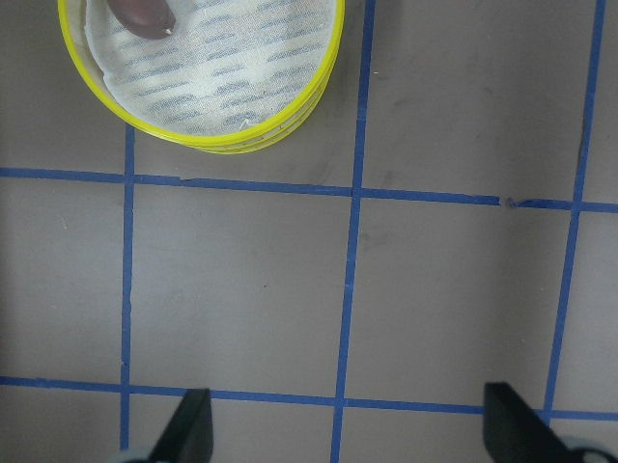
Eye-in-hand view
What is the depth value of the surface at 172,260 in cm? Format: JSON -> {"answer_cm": 49.1}
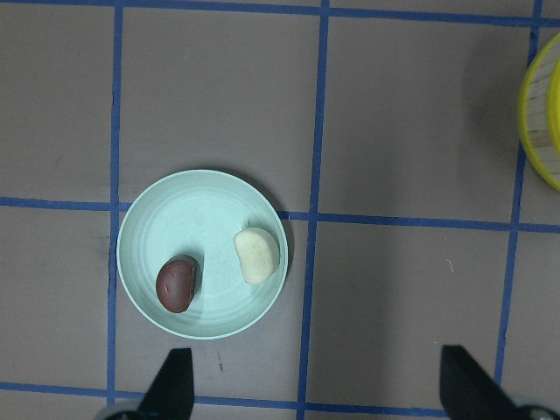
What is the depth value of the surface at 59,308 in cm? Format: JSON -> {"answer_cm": 50.6}
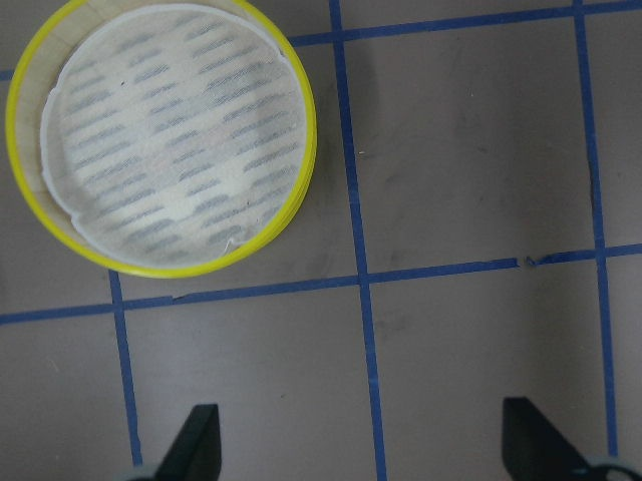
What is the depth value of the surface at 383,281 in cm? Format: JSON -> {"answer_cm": 46.2}
